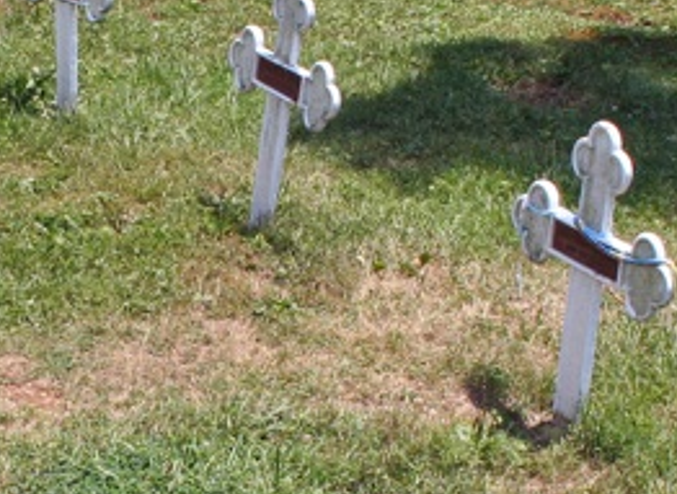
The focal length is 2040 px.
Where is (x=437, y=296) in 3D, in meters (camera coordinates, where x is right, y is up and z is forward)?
(0.28, -0.14, 5.67)

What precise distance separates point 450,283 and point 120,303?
0.93 m

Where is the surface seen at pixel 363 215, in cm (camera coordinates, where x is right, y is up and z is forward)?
(7, 9, 614)

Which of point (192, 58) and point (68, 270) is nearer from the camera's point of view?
point (68, 270)

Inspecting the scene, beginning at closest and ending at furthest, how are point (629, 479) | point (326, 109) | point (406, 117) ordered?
1. point (629, 479)
2. point (326, 109)
3. point (406, 117)

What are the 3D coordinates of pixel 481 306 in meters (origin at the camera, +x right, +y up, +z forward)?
(0.39, -0.16, 5.59)

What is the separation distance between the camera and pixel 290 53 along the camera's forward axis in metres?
5.90

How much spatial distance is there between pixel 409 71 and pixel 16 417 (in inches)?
122

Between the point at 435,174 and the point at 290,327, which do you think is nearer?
the point at 290,327

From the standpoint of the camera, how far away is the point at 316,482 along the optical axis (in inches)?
182

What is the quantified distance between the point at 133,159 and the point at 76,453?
6.48 ft

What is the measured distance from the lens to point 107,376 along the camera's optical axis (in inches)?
202

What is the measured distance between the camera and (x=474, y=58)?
7.80 m

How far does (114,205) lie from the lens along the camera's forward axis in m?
6.15

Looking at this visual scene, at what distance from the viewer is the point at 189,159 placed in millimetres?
6556

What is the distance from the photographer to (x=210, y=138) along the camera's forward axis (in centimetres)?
675

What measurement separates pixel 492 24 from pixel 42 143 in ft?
7.60

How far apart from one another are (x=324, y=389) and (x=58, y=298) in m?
0.86

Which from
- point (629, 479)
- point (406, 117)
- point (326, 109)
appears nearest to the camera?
point (629, 479)

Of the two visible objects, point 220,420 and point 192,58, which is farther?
point 192,58

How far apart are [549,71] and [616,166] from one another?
3126 millimetres

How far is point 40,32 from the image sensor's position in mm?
7863

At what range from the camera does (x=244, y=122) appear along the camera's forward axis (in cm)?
691
